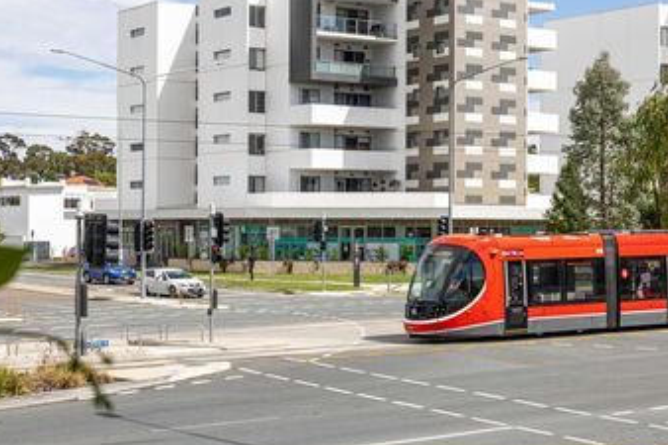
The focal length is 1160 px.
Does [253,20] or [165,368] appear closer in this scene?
[165,368]

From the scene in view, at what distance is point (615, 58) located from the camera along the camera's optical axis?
8077 cm

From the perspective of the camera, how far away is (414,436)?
17.8 meters

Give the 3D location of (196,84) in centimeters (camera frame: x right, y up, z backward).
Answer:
(-911, 917, -7655)

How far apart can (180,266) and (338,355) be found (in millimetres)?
46783

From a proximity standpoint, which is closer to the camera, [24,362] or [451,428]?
[451,428]

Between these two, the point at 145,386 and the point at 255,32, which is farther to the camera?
the point at 255,32

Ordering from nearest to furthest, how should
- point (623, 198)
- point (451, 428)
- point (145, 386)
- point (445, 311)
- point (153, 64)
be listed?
point (451, 428), point (145, 386), point (445, 311), point (623, 198), point (153, 64)

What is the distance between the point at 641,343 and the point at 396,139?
1710 inches

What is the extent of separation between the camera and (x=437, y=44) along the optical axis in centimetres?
7210

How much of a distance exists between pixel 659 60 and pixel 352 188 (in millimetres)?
22434

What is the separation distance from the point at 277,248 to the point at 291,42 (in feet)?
41.5

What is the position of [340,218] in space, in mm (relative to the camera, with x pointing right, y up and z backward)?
(411, 250, -71569)

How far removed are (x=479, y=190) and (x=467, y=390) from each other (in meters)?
50.5

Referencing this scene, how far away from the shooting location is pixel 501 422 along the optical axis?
19333mm

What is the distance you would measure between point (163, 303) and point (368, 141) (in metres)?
27.7

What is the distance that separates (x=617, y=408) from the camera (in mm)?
21032

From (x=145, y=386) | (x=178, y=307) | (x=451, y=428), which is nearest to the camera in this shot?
(x=451, y=428)

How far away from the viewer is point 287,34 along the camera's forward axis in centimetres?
7080

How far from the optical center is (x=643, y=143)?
45.8 ft

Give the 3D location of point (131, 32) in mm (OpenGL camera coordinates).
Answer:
(-13817, 12946, -78466)

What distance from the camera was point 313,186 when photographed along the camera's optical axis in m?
71.9

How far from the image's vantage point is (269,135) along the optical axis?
234ft
